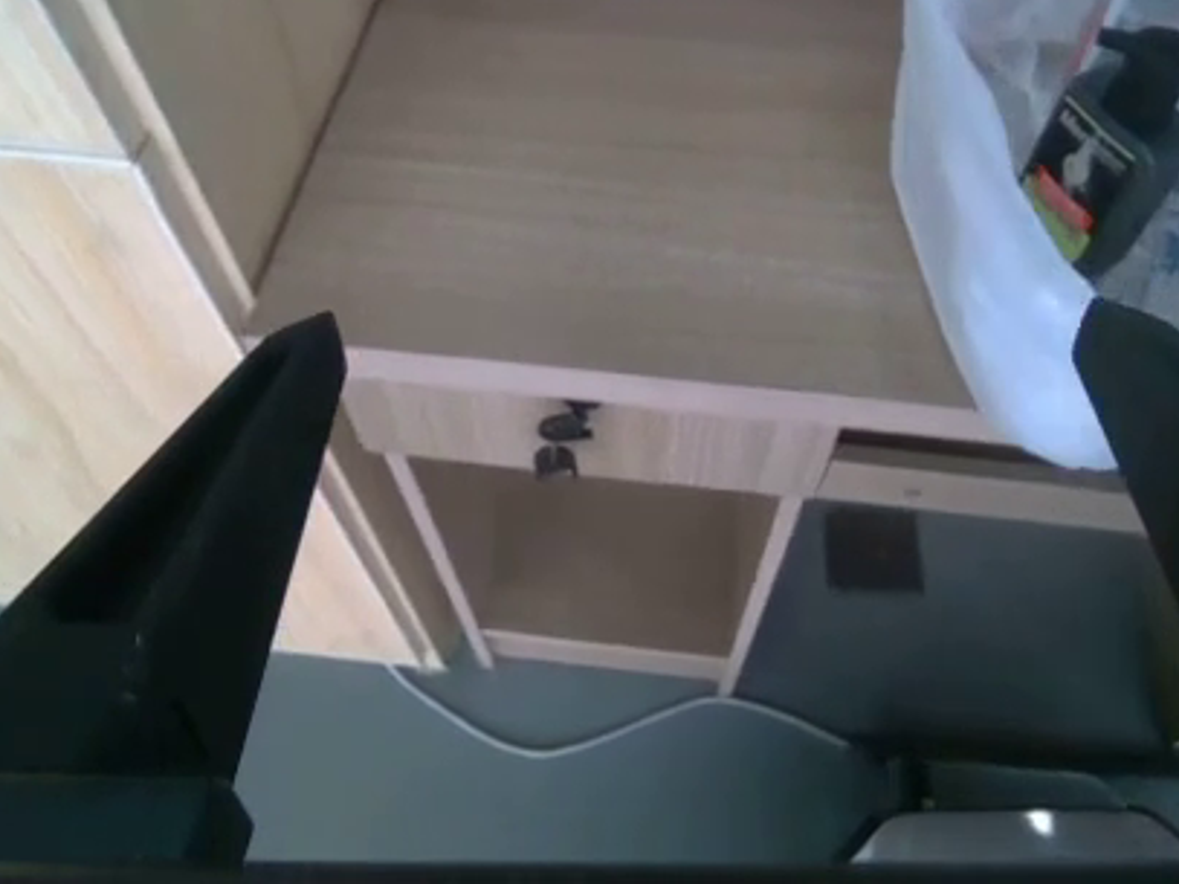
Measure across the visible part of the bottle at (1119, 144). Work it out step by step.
Physical span ≈ 6.6 cm
Opposite edges: (1059, 107), (1177, 180)
Apparent span = sqrt((1177 - 1059)^2 + (180 - 107)^2) = 139 px
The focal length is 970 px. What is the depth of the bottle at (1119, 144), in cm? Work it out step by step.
Depth = focal length * physical span / apparent span = 970 * 6.6 / 139 = 46.1 cm
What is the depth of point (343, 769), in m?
1.076
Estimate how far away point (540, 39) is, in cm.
63.4
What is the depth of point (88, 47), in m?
0.377
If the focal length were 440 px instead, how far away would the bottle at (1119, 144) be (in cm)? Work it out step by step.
Depth = focal length * physical span / apparent span = 440 * 6.6 / 139 = 20.9 cm
